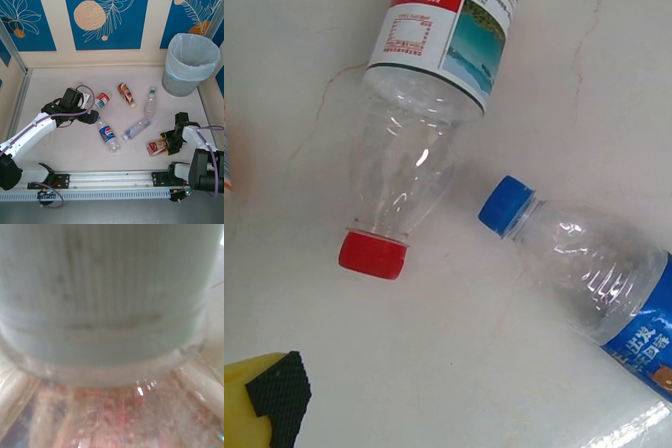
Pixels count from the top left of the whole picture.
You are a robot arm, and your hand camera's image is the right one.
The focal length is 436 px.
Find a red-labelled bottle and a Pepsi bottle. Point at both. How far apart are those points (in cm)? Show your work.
Red-labelled bottle: at (438, 59), depth ≈ 21.3 cm
Pepsi bottle: at (641, 301), depth ≈ 21.3 cm
Offset across the image ≈ 15.5 cm
Depth offset = 21.3 − 21.3 = 0.0 cm
Straight-line distance = √(offset across the image² + depth offset²) = √(15.5² + 0.0²) = 15.5 cm
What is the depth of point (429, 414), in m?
0.241
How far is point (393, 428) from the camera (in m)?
0.237
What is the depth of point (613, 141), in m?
0.281
